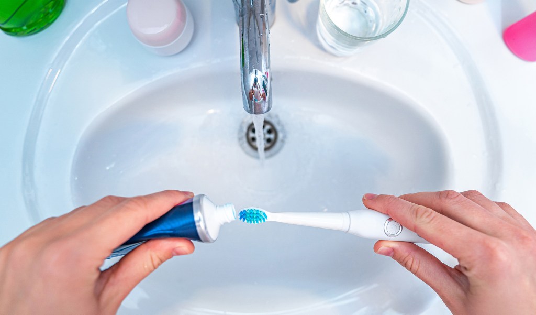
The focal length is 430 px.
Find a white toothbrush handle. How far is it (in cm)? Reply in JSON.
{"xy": [380, 227], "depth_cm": 32.4}
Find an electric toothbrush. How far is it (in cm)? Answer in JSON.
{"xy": [338, 223], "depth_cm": 32.0}
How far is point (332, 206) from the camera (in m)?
0.452
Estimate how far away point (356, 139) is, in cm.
46.0
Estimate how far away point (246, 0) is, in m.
0.311
